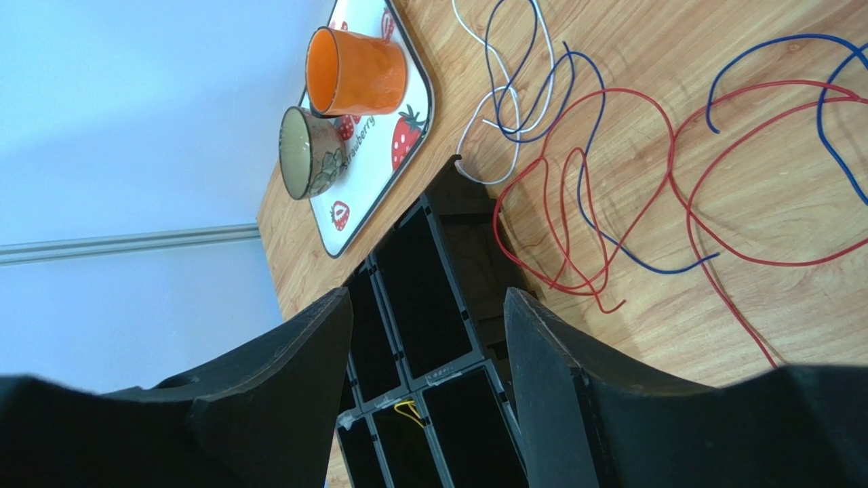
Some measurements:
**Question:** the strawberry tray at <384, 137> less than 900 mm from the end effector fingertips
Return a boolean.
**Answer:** True

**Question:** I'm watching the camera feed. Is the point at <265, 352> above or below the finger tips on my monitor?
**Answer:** Below

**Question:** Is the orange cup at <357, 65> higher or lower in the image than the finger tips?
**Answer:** Higher

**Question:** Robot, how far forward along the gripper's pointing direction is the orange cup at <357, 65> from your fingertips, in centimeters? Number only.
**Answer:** 33.7

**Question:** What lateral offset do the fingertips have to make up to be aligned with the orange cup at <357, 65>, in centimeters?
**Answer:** 7.3 to the left

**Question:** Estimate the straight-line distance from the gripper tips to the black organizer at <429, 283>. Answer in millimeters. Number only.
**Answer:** 306

